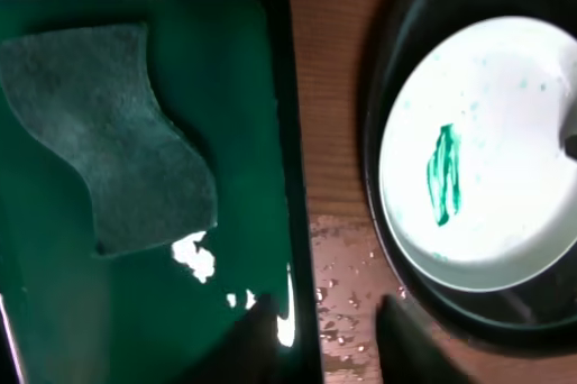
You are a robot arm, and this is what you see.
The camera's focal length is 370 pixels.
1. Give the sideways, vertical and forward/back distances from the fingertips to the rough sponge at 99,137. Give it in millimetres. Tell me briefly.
114 mm to the left, 12 mm up and 103 mm forward, relative to the hand.
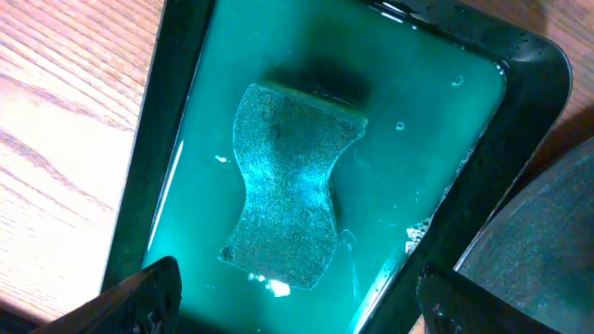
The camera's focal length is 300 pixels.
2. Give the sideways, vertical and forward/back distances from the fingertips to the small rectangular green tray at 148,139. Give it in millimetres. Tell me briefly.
84 mm to the left, 12 mm up and 87 mm forward, relative to the hand.
